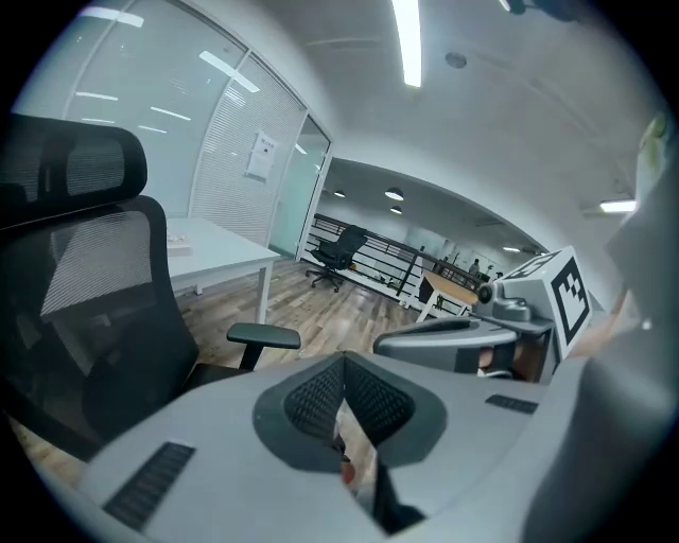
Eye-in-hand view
### The spot at pixel <382, 129> and the spot at pixel <453, 159>: distance in m?
1.32 m

### Measure how far the spot at pixel <381, 296> and the spot at pixel <265, 133> are from each other. I need it in m.
2.85 m

### Tell me the distance between the camera and the spot at pixel <436, 157>. I need it in m.
2.06 m

### How far is the spot at pixel <436, 157> located from the spot at pixel <206, 185> in m?
3.14 m

### Which is nearer to the camera, would you say: the spot at pixel <381, 296> or the spot at pixel <265, 133>?
the spot at pixel <265, 133>

